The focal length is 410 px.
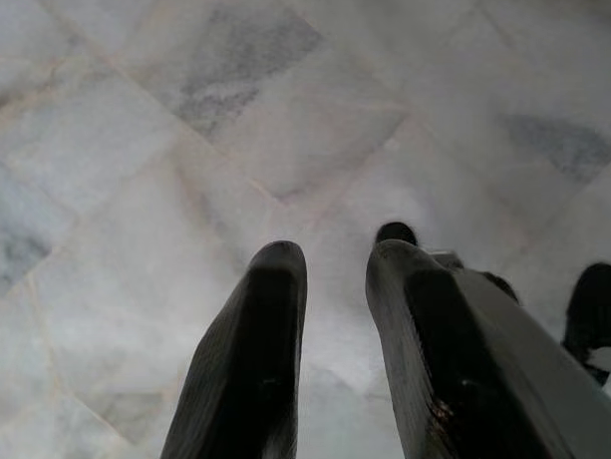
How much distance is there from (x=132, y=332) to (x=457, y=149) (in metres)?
0.61

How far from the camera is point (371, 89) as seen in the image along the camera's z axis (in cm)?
64.7

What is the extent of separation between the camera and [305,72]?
0.65 meters

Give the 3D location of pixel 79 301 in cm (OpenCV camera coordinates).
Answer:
(-38.1, 12.2, 68.4)

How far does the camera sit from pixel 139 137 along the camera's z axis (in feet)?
2.20

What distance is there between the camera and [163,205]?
0.67m

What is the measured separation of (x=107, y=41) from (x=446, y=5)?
0.56 metres

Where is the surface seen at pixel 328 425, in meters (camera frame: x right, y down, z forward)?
(0.039, 0.322, 0.661)

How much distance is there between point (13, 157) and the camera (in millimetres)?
687

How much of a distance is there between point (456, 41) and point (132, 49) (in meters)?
0.53

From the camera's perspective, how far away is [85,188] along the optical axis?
679 mm

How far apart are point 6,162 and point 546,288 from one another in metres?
0.92

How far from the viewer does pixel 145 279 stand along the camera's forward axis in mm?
676

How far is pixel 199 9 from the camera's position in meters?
0.66

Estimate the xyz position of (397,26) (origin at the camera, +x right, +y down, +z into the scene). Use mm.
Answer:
(148, -325, 645)

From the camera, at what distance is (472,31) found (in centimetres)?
64.0

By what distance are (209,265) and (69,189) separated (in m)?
0.27

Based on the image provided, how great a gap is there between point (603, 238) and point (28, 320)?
37.69 inches
